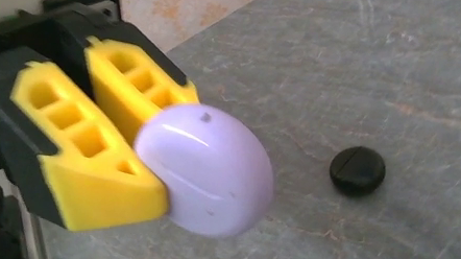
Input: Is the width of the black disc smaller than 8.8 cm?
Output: yes
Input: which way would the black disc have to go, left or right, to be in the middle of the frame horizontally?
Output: left
